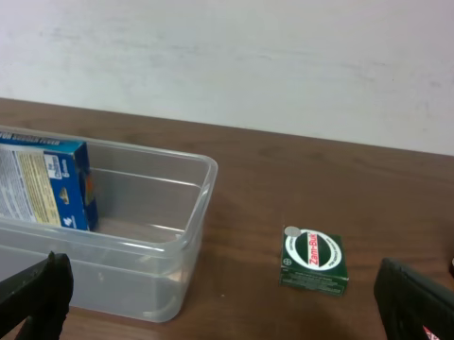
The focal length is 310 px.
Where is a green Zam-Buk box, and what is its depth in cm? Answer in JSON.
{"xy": [313, 260], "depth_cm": 29.5}
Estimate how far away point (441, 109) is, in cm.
54.1
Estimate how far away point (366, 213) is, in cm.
40.9
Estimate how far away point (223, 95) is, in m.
0.586
